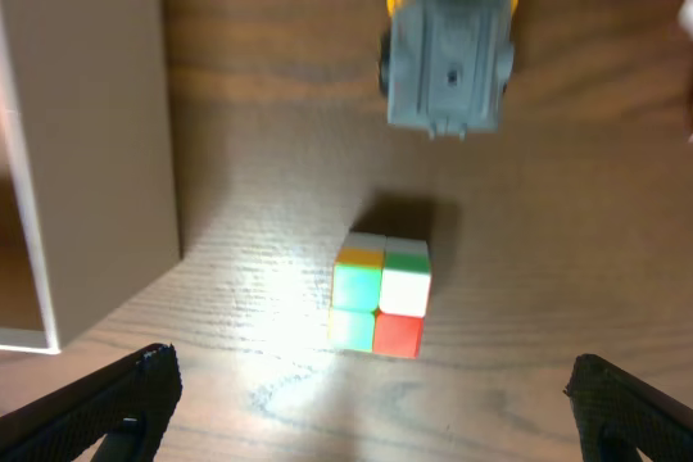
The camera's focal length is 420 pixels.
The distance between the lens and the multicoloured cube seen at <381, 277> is 21.2 cm.
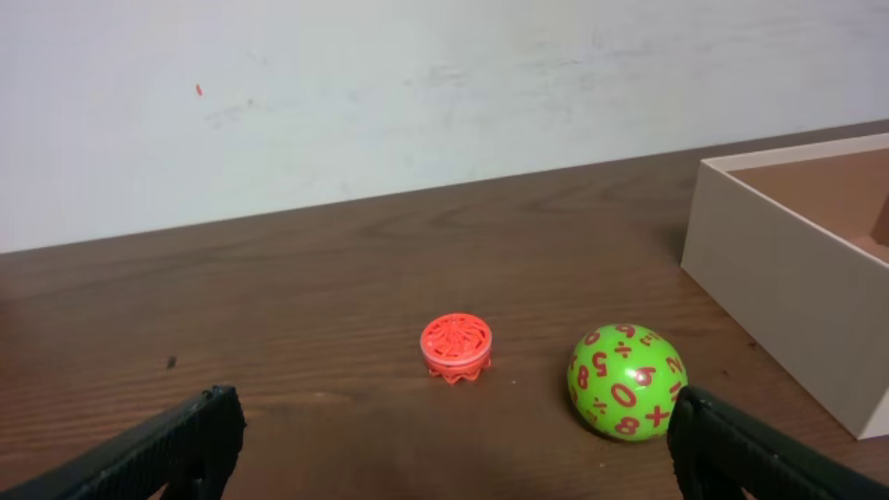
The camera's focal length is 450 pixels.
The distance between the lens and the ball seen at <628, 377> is 23.5 cm.
